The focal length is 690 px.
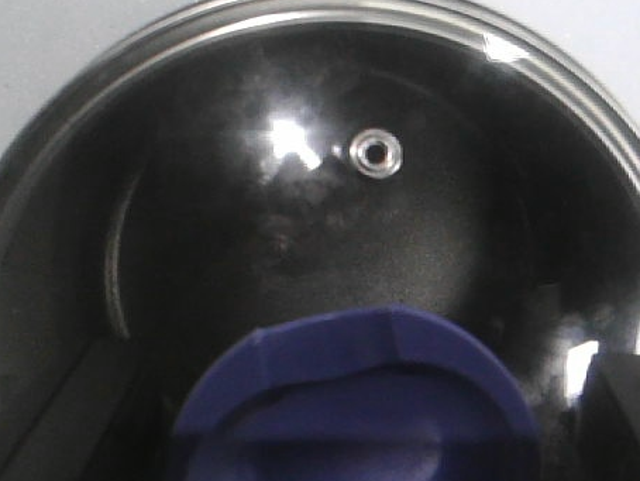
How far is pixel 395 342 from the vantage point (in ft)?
0.358

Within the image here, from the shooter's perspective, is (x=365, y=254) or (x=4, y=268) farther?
(x=365, y=254)

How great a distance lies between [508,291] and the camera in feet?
0.768

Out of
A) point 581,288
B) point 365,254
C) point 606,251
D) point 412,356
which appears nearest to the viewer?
point 412,356

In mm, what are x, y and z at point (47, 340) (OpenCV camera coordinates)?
(-71, 26, 188)

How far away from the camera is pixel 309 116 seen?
22.6 centimetres

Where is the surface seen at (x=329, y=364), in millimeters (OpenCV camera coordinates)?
(1, 20, 110)

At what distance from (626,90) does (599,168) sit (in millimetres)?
98

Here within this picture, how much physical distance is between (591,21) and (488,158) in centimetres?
6.0

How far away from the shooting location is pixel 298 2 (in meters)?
0.147

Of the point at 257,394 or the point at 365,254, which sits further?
the point at 365,254

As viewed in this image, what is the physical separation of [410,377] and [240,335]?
137 mm

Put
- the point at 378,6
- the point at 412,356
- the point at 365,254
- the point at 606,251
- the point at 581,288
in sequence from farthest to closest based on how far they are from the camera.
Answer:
the point at 365,254 > the point at 581,288 > the point at 606,251 > the point at 378,6 > the point at 412,356

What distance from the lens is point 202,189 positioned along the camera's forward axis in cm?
23.3

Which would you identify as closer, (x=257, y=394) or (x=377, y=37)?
(x=257, y=394)

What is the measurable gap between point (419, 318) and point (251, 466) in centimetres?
3.6

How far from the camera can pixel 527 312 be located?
0.751 feet

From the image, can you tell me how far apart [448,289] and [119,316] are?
11.3 cm

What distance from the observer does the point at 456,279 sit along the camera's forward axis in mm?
235

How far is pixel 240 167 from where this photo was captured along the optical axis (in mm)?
231

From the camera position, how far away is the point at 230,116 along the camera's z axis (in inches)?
8.88

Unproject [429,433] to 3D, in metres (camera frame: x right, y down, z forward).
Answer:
(0.018, 0.032, 0.115)
